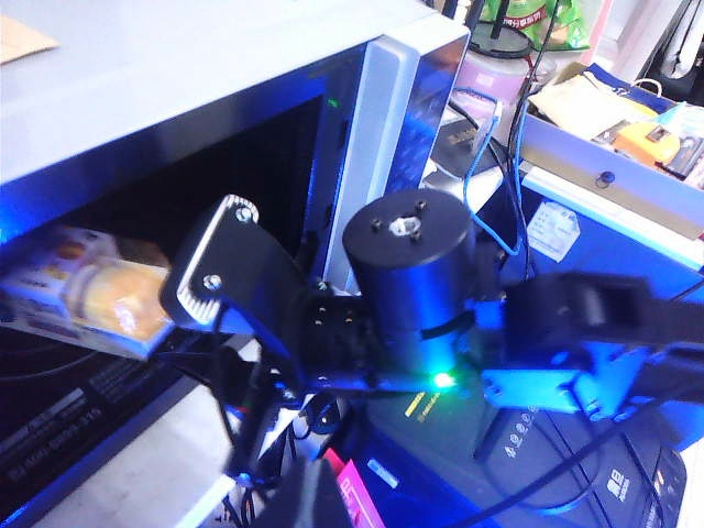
Prompt: Quick one: depth of the spot at pixel column 348, row 382?
[A] 162 mm
[B] 280 mm
Response: [B]

Prompt: Could you estimate how far the spot at pixel column 415, row 312 is from the camera?
[A] 354 mm
[B] 226 mm
[C] 144 mm
Response: [B]

Prompt: Range to the spot at pixel column 340, row 503?
[A] 18 mm
[B] 81 mm
[C] 38 mm
Response: [B]

Prompt: quick check: the spot at pixel column 403, row 144 or the spot at pixel column 538, row 142 closer to cam?
[A] the spot at pixel column 538, row 142
[B] the spot at pixel column 403, row 144
Response: [B]

Prompt: Which is nearer in depth, the spot at pixel column 542, row 352 or the spot at pixel column 272, row 53?
[A] the spot at pixel column 272, row 53
[B] the spot at pixel column 542, row 352
Response: [B]

